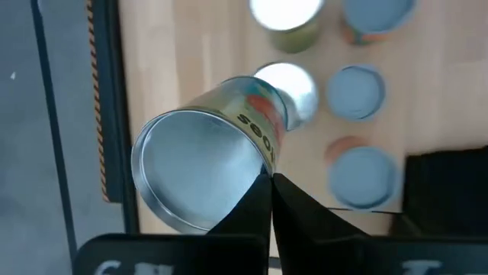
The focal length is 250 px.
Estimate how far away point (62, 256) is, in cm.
140.4
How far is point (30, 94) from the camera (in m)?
1.35
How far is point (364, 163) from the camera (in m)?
0.23
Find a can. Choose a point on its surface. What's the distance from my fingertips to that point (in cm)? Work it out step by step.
Where the fingertips would meet: pixel (269, 183), depth ≈ 11.0 cm
Can: pixel (207, 146), depth ≈ 13.3 cm
Forward = object depth - fingertip depth = 13.3 - 11.0 = 2.3 cm
Right of the fingertips ≈ -3.1 cm
Down from the fingertips ≈ -1.6 cm
Straight-line distance = √(forward² + right² + down²) = √(2.3² + (-3.1)² + (-1.6)²) = 4.2 cm
